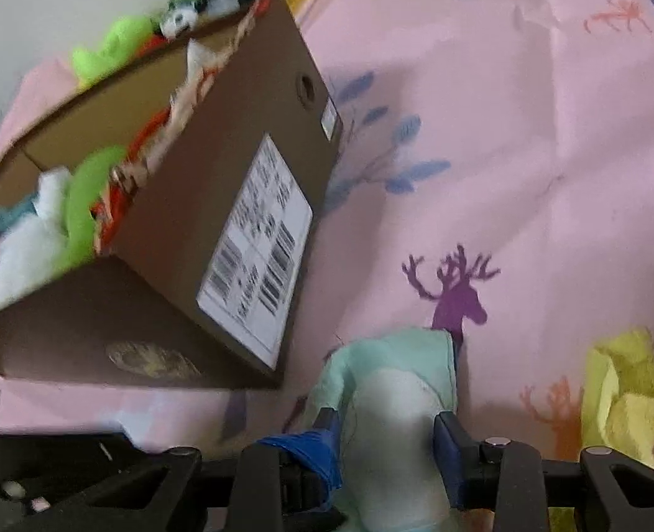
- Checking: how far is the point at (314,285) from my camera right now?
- 24.9 centimetres.
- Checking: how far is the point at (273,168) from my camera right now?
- 23.1 centimetres.
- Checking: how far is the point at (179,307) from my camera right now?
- 16.2 centimetres.
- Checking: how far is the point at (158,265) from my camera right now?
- 15.5 centimetres.
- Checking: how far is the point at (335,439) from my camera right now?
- 11.4 centimetres.
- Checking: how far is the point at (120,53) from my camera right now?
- 59.7 centimetres.
